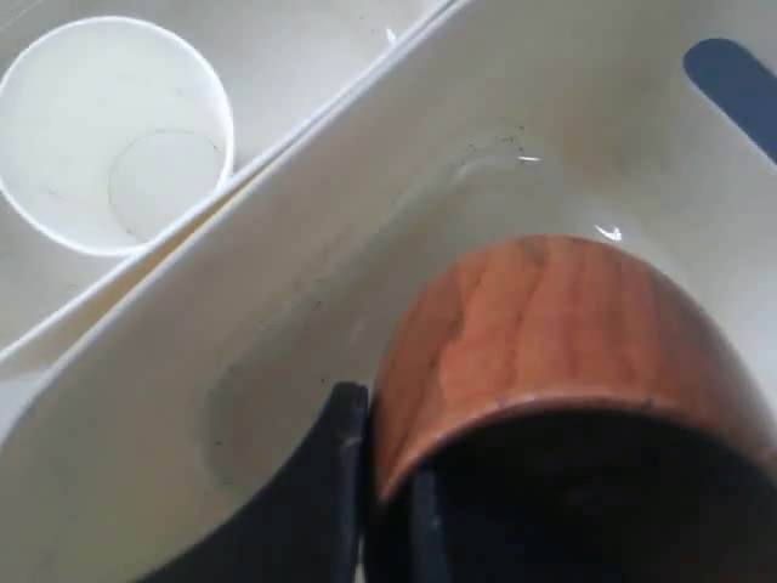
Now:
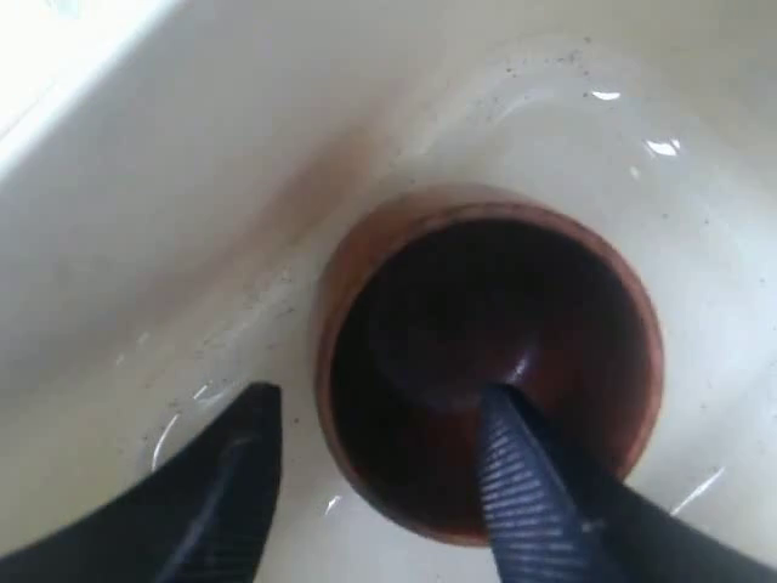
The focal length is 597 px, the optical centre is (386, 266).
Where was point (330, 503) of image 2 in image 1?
hidden
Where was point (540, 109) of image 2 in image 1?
[492, 171]
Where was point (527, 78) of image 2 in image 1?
[482, 150]
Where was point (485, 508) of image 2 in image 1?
on the gripper
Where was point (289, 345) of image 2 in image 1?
[319, 326]
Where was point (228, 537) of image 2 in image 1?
on the gripper
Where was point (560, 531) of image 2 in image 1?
on the gripper
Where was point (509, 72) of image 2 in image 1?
[471, 146]
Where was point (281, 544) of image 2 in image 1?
hidden
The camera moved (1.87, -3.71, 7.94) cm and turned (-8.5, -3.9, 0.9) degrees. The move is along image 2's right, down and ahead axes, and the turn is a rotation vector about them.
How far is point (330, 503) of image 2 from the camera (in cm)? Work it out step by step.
Match in image 1: hidden, so can't triangulate
Depth by eye ≈ 19.0 cm
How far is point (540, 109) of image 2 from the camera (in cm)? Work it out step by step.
Match in image 1: (492, 171)
Lens distortion: small
With the camera's turn undone = (492, 171) rotated by (8.5, 3.9, -0.9) degrees = (537, 73)
Disparity in y = 73 - 109 = -36 px
Pixels from centre = 73 - 266 = -193 px
Depth = (focal length * move down - pixels from centre * move ahead) / disparity = (597 * (-3.71) - (-193) * 7.94) / (-36) = (-2214.87 - (-1532.42)) / (-36) = -682.45 / (-36) = 19.0 cm
